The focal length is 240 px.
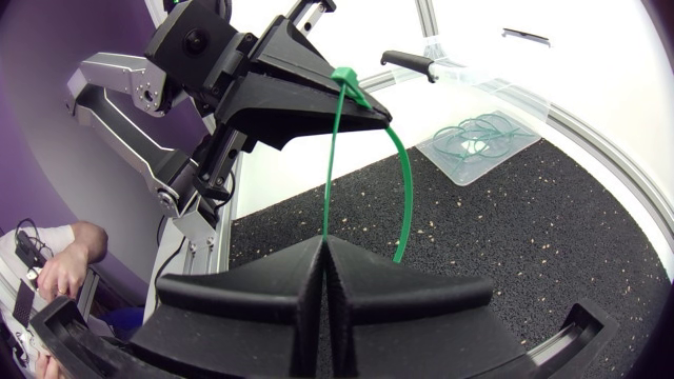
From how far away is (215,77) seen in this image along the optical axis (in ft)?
0.410

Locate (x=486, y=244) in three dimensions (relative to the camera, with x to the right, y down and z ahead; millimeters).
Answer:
(185, 78, 227)

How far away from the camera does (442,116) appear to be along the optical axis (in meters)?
0.479

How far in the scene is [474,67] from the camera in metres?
0.178

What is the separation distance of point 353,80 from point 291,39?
0.053 m

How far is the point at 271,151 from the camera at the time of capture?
23.52 inches

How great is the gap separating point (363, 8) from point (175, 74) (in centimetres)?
67.5

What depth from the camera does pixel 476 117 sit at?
15.74 inches

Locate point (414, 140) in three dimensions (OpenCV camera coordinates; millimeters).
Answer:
(170, -73, 443)

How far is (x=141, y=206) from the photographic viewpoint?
47.69 inches

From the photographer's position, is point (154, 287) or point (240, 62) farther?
point (154, 287)

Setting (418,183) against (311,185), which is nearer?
(418,183)

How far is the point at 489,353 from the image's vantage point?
25mm

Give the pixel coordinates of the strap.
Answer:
(331, 158)

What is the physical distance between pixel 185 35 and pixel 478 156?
39.7 cm

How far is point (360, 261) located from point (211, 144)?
11.9 centimetres

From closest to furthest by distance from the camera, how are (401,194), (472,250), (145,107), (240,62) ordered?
(240,62), (145,107), (472,250), (401,194)

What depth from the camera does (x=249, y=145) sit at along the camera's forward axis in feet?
0.509
